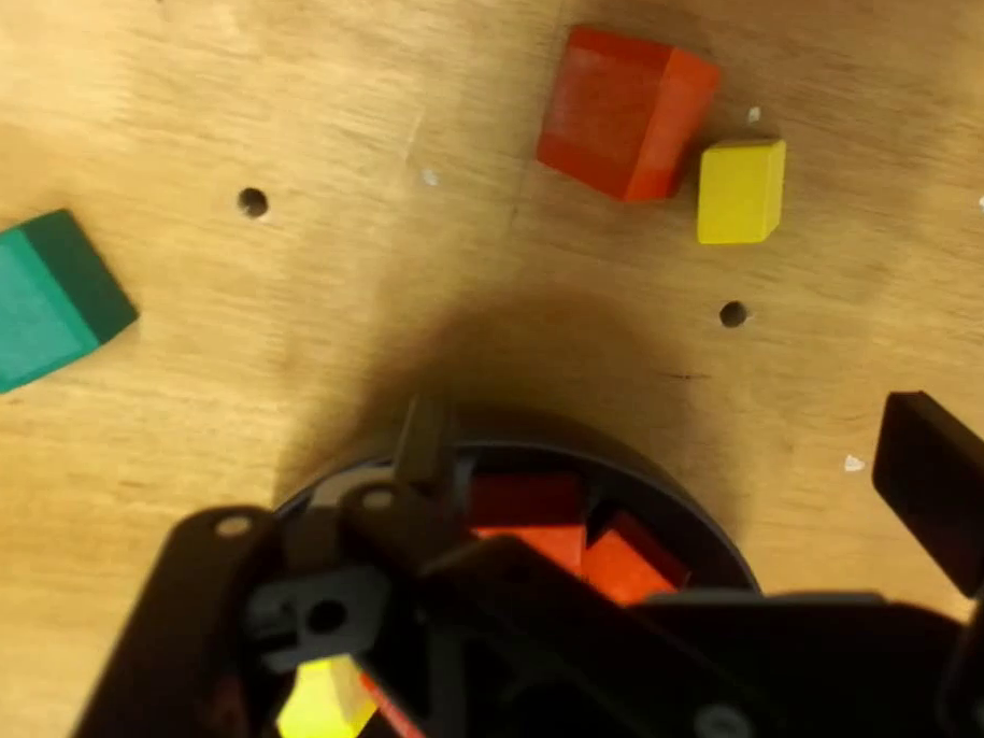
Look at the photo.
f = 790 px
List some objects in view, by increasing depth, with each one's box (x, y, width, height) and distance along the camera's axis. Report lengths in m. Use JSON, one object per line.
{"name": "red block", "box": [538, 26, 181, 175], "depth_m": 0.210}
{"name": "yellow block", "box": [697, 140, 89, 104], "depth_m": 0.230}
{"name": "red block", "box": [583, 512, 106, 94], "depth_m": 0.254}

